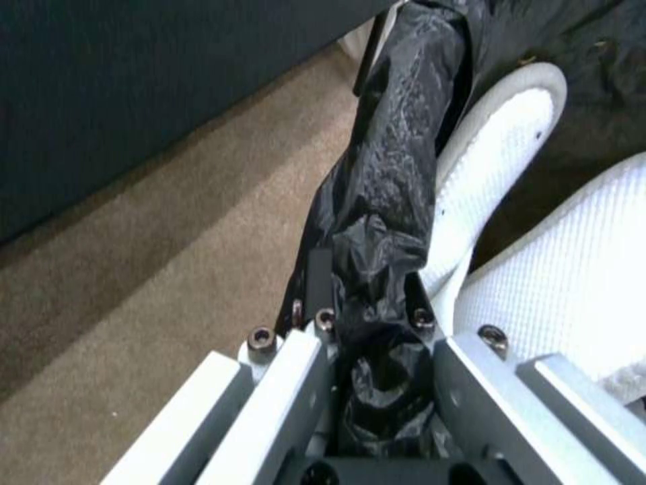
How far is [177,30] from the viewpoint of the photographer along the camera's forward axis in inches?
11.53

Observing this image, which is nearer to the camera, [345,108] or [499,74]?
[499,74]

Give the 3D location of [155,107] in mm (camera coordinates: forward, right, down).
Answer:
(312, -159, -92)

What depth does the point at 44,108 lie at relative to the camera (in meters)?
0.238

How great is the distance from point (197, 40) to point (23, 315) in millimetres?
336

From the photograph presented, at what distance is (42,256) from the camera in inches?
17.14

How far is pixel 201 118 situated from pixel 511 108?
31.5 cm

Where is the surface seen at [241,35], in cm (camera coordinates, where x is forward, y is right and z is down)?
(35.7, -8.8, -16.4)

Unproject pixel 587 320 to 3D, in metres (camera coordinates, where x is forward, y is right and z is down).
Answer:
(0.164, 0.130, 0.031)

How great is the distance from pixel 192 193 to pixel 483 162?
1.607 ft

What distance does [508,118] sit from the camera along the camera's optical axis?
150mm

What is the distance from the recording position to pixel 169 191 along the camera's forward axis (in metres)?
0.538

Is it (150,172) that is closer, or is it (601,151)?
(601,151)

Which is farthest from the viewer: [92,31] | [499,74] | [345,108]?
[345,108]

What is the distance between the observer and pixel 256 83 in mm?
417

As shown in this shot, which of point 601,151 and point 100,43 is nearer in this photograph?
point 601,151

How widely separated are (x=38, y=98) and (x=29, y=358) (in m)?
0.275

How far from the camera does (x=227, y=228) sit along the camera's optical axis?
0.541 meters

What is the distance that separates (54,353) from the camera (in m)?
0.393

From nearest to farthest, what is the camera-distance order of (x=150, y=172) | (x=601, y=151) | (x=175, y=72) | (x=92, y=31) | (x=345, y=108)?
(x=601, y=151), (x=92, y=31), (x=175, y=72), (x=150, y=172), (x=345, y=108)

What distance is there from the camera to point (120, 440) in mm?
376

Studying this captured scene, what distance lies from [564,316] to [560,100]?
0.081 m

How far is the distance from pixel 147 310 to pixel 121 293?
3.9 centimetres
